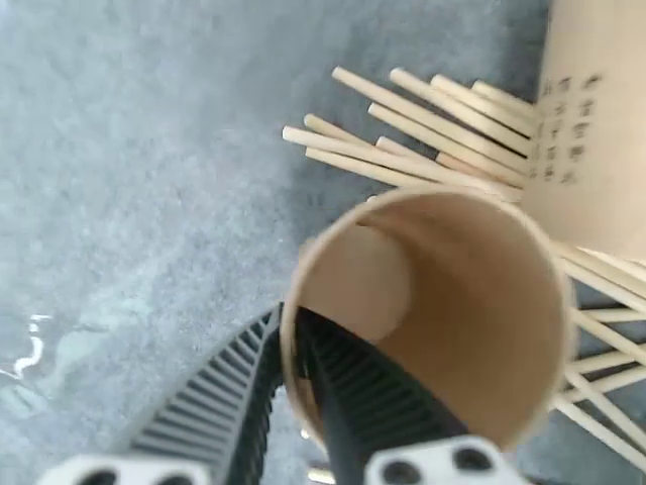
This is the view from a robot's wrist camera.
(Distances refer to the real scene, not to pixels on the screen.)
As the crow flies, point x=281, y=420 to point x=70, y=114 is 18.7cm.
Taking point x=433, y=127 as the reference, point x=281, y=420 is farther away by 5.0cm.
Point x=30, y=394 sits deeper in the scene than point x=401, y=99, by 7.7cm.
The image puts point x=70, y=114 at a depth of 22.4cm.
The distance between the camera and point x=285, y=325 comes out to 11.9cm.
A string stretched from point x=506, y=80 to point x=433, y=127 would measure 3.4cm.
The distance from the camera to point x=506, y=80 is 18.6cm.
